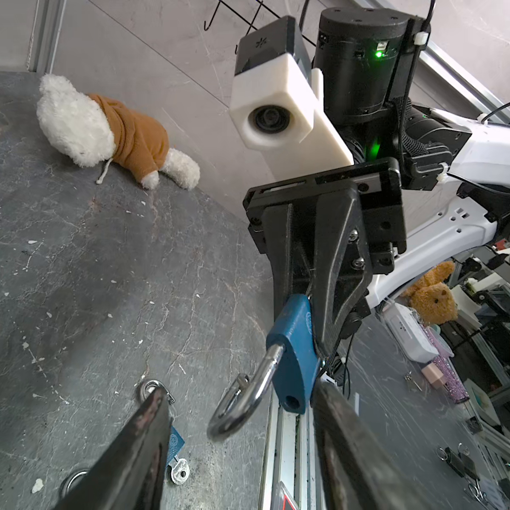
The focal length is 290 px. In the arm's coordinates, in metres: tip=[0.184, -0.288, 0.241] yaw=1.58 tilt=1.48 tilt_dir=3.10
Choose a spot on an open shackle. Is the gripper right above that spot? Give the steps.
Open shackle: pixel (259, 381)
Going straight down, the gripper lands at: (241, 407)
Offset right in the picture ≈ 0.005 m
Offset up in the picture ≈ 0.008 m
Picture right, in the arm's axes = (cos(yaw), sin(yaw)) = (cos(1.58), sin(1.58)) = (-0.009, 1.000)
Picture up, in the arm's axes = (-sin(yaw), cos(yaw)) = (-1.000, -0.009)
Move = offset right × picture right + offset up × picture up = 0.005 × (-0.009, 1.000) + 0.008 × (-1.000, -0.009) = (-0.008, 0.005) m
Goal = tip + move = (0.184, -0.288) + (-0.008, 0.005) = (0.176, -0.283) m
Length of the move = √((-0.008)² + 0.005²) = 0.009 m
Lined up (within 0.02 m)? 0.009 < 0.02, so yes
